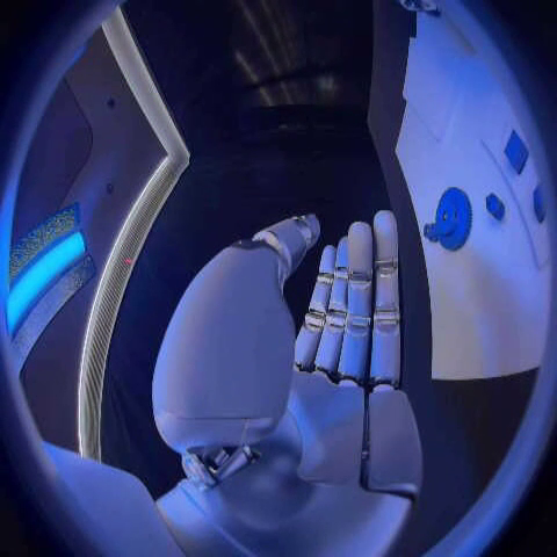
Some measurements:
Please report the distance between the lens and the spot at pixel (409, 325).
The range from the camera to the spot at pixel (409, 325) is 25.9 cm.

